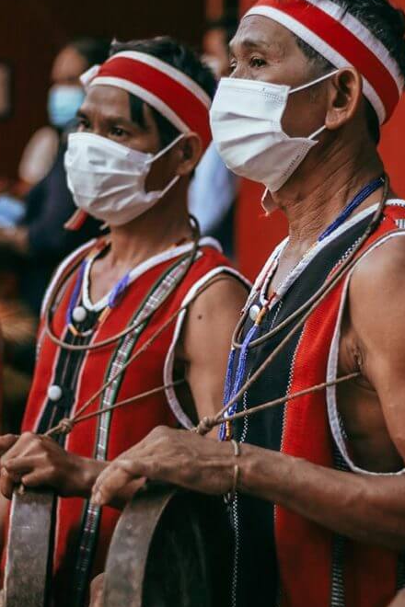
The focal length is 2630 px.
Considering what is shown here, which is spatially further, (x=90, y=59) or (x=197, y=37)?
(x=197, y=37)

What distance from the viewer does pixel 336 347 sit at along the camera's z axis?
4828 millimetres

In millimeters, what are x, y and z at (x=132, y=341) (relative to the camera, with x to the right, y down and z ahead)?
(-161, 87, 6019)

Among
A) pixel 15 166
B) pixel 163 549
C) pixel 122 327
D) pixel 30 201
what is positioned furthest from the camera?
pixel 15 166

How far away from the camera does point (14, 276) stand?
1280 cm

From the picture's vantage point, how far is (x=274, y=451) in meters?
4.83

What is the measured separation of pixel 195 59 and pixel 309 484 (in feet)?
7.85

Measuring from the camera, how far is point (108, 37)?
69.0 ft

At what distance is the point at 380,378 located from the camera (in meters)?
4.64

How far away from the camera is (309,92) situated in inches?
205

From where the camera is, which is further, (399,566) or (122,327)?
(122,327)

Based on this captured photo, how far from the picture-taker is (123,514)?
15.1 ft

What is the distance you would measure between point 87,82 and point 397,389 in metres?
2.45

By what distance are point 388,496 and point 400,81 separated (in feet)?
3.72

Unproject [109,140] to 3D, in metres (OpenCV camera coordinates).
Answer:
(-0.23, -0.40, 6.47)

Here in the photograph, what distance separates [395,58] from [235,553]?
1072 mm

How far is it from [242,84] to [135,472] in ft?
3.37

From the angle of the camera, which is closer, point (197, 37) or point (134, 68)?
point (134, 68)

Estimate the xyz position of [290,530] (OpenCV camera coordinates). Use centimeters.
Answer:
(16, 42, 489)

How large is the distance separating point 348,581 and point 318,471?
34cm

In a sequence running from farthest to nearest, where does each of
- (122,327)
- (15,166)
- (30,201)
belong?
(15,166)
(30,201)
(122,327)

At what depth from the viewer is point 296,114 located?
5.22 metres

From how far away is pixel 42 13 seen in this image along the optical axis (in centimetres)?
2120
